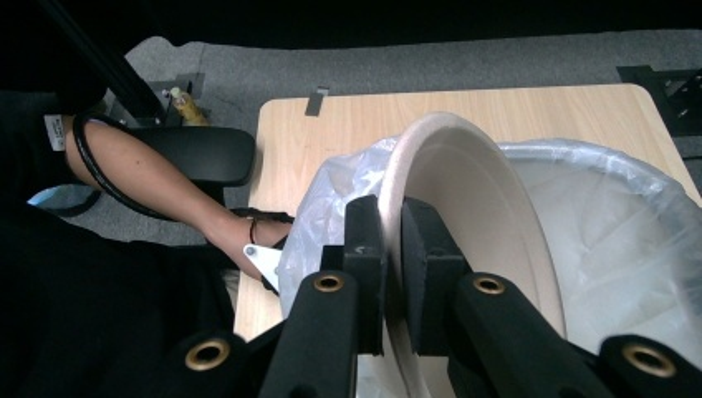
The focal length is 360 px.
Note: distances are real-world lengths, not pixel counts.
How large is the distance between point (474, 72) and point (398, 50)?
324mm

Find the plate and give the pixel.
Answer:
[480,199]

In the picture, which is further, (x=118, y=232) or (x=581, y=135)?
(x=118, y=232)

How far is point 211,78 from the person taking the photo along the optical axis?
1.475 m

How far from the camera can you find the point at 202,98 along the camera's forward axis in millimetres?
1430

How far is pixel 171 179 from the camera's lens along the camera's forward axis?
0.411 metres

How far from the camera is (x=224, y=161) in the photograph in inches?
18.76

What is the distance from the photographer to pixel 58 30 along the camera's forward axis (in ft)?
3.397

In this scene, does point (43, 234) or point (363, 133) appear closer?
point (43, 234)

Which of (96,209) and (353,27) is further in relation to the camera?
(96,209)

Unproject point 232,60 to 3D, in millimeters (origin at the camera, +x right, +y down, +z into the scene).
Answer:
(-499, -584, 1517)

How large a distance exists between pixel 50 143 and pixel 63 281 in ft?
0.496

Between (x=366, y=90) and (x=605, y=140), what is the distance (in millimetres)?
1015

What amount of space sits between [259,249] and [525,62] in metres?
1.524

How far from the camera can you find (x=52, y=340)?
361 mm

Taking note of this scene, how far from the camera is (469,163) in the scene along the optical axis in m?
0.194

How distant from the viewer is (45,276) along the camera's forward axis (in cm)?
37.0

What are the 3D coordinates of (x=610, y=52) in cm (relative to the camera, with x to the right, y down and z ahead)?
(105.9, -59.8, 145.6)
